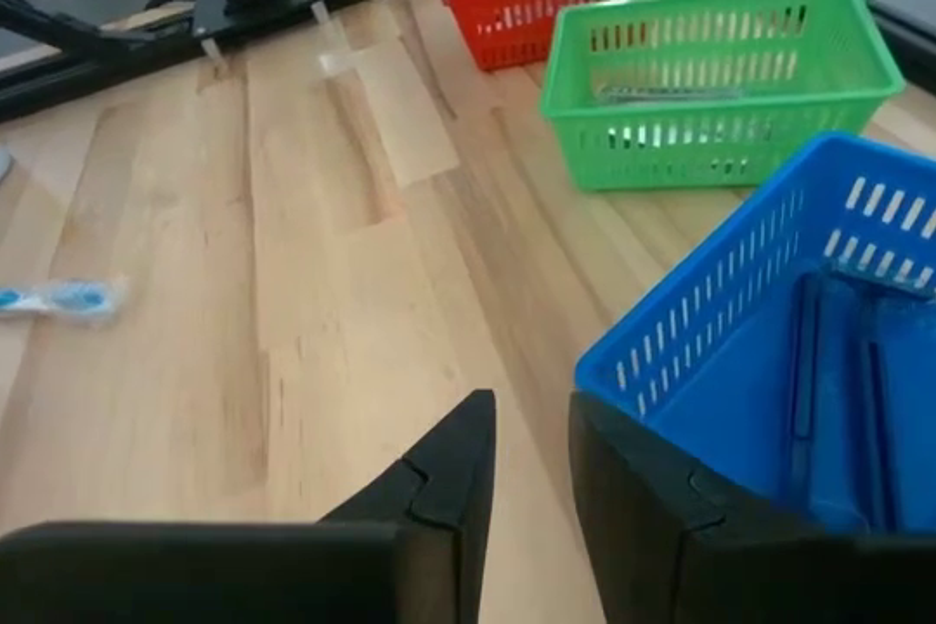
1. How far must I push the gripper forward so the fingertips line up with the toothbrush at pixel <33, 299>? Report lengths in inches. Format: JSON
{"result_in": 8.5}
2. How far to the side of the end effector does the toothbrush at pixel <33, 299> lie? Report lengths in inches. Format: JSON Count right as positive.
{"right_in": -11.0}
